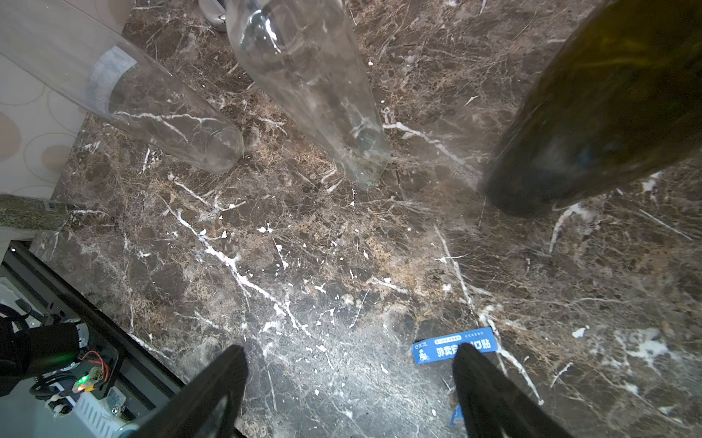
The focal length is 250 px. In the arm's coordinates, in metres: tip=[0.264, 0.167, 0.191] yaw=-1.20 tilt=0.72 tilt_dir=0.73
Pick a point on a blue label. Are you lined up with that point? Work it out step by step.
Blue label: at (437, 349)
Going straight down, the gripper lands at: (401, 303)
Gap right in the image ≈ 0.035 m
Gap up in the image ≈ -0.040 m
Image right, in the arm's axes = (cos(yaw), sin(yaw)) = (cos(-1.20), sin(-1.20)) = (0.362, -0.932)
Image up, in the arm's axes = (-sin(yaw), cos(yaw)) = (0.932, 0.362)
Move = gap right × image right + gap up × image up = 0.035 × (0.362, -0.932) + (-0.040) × (0.932, 0.362) = (-0.025, -0.047) m
New position = tip + move = (0.264, 0.167) + (-0.025, -0.047) = (0.239, 0.120) m
Distance to move = √((-0.025)² + (-0.047)²) = 0.053 m
Lined up (within 0.02 m)? 0.053 ≥ 0.02, so no
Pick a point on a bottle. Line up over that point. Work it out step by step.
Bottle: at (605, 123)
Going straight down, the gripper lands at: (401, 303)
Gap right in the image ≈ 0.107 m
Gap up in the image ≈ 0.089 m
Image right, in the arm's axes = (cos(yaw), sin(yaw)) = (cos(-1.20), sin(-1.20)) = (0.362, -0.932)
Image up, in the arm's axes = (-sin(yaw), cos(yaw)) = (0.932, 0.362)
Move = gap right × image right + gap up × image up = 0.107 × (0.362, -0.932) + 0.089 × (0.932, 0.362) = (0.122, -0.068) m
New position = tip + move = (0.264, 0.167) + (0.122, -0.068) = (0.386, 0.099) m
Distance to move = √(0.122² + (-0.068)²) = 0.140 m
Lined up already (within 0.02 m)? 0.140 ≥ 0.02, so no
